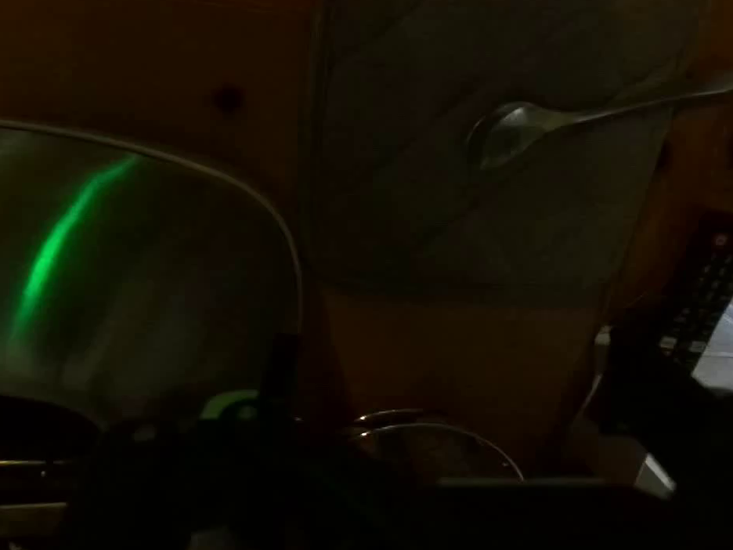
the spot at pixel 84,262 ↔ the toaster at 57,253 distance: 8 millimeters
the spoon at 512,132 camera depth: 310 millimeters
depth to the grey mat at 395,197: 321 millimeters
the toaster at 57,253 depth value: 172 millimeters
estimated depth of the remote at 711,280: 364 millimeters
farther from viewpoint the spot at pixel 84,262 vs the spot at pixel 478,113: the spot at pixel 478,113
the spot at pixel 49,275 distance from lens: 166 millimeters
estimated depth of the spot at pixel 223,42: 281 millimeters
